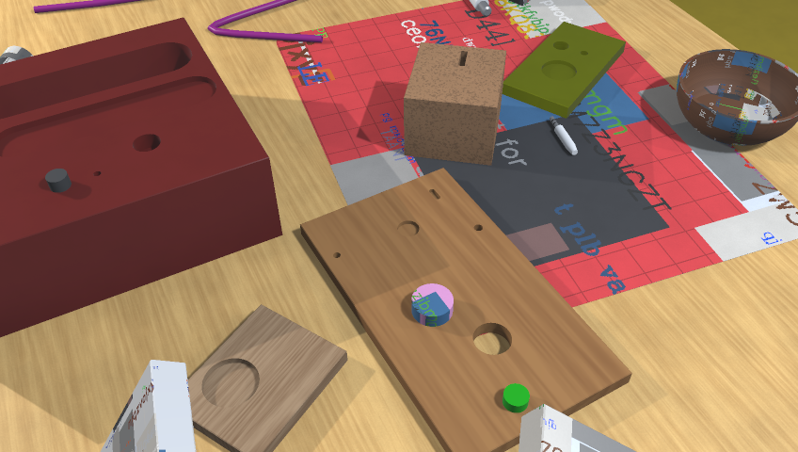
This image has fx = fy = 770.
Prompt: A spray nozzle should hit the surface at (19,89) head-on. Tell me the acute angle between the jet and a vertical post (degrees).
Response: 90°

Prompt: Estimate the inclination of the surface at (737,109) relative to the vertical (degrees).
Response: 90°

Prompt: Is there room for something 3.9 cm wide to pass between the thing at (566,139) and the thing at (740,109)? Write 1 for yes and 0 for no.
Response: 1

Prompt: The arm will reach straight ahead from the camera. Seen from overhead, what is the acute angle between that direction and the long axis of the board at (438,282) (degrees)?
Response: 29°

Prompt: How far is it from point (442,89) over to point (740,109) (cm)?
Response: 24.1 cm

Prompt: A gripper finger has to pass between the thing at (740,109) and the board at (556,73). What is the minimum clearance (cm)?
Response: 6.3 cm

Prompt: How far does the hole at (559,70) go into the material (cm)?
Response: 0.3 cm

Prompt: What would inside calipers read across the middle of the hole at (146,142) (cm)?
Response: 1.7 cm

